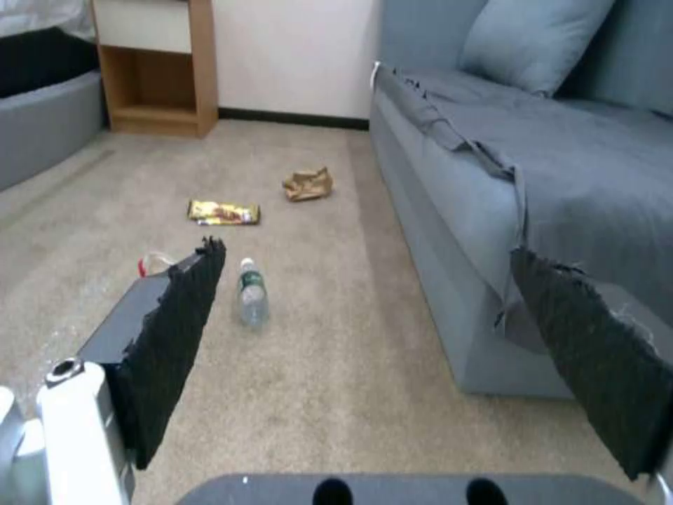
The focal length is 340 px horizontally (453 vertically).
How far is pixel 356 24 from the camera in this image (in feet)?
5.608

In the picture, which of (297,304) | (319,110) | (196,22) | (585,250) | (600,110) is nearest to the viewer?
(585,250)

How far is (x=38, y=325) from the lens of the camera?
2.099 feet

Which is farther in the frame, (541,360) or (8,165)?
(8,165)

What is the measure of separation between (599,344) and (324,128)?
1.844m

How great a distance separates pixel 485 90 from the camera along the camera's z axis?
1.045 m

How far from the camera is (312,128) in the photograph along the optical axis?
1824 mm

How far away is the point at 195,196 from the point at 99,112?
696 mm

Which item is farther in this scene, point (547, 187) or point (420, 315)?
point (420, 315)

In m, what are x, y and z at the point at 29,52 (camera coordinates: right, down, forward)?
(-1.000, -0.492, 1.102)

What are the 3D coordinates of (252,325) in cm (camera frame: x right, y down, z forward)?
(-17.3, 11.0, 69.3)

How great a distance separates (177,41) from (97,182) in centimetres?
57.6

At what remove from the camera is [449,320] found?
665 mm

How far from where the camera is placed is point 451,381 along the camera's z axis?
0.636m

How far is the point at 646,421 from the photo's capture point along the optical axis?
72mm

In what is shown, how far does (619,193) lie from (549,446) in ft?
1.037

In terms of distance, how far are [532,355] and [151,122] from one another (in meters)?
1.606

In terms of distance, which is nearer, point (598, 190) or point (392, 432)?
point (598, 190)

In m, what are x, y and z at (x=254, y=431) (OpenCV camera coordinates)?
(-0.128, 0.207, 0.527)

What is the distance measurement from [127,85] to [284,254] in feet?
3.998

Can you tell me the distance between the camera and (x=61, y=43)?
48.90 inches

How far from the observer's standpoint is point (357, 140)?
1721 mm

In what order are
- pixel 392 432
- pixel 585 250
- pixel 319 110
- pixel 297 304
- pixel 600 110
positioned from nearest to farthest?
pixel 585 250, pixel 392 432, pixel 297 304, pixel 600 110, pixel 319 110
